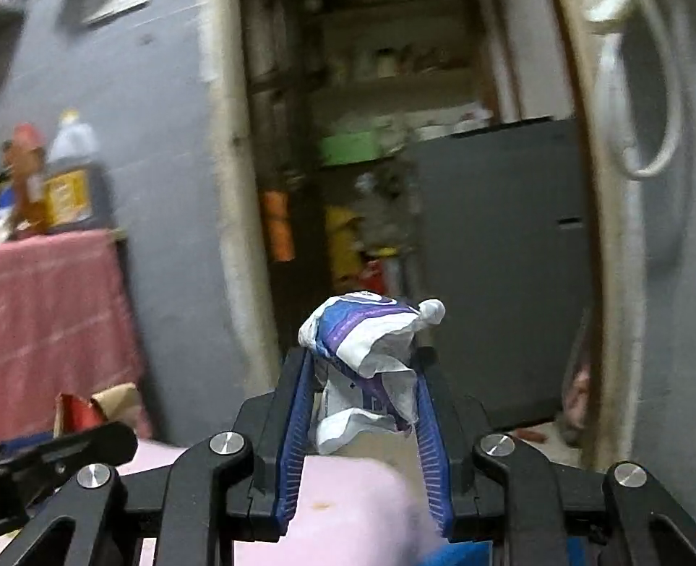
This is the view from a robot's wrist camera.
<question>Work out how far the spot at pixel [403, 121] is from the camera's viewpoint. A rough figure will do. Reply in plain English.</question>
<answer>Somewhere near 1.9 m.</answer>
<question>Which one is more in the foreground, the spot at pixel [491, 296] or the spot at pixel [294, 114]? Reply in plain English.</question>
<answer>The spot at pixel [491, 296] is nearer the lens.</answer>
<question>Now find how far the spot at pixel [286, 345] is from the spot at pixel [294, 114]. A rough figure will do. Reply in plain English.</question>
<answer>Just about 1.0 m.</answer>
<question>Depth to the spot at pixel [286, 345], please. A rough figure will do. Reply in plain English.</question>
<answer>The spot at pixel [286, 345] sits about 0.9 m away.</answer>
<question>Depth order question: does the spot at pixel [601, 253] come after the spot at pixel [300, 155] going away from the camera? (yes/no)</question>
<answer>no</answer>
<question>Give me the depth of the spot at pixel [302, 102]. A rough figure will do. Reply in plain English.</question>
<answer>1.6 m.</answer>
